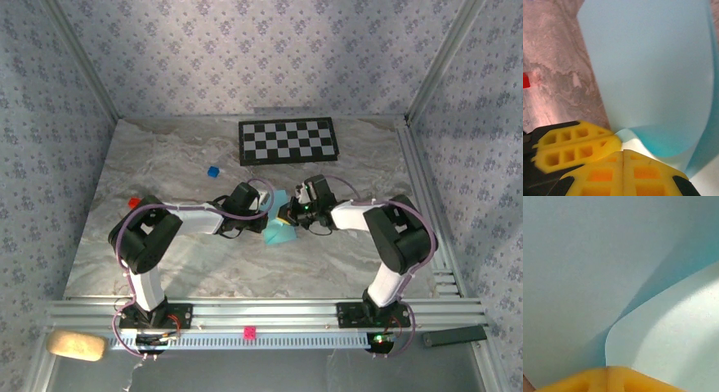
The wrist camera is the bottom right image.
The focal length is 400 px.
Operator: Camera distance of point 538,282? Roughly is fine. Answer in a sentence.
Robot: The z-distance from the camera to point 538,282 is 9cm.
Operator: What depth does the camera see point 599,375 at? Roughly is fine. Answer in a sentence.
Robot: The photo places point 599,375 at a depth of 9cm.
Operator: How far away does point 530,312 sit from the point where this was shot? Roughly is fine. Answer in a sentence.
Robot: By my estimate, point 530,312 is 9cm from the camera.
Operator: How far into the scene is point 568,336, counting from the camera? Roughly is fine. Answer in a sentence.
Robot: Along the camera's viewing axis, point 568,336 is 10cm out.
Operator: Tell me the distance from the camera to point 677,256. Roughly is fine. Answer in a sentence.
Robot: Point 677,256 has a depth from the camera of 11cm.
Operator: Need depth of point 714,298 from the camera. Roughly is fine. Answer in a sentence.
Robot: From the viewpoint of this photo, point 714,298 is 11cm away.
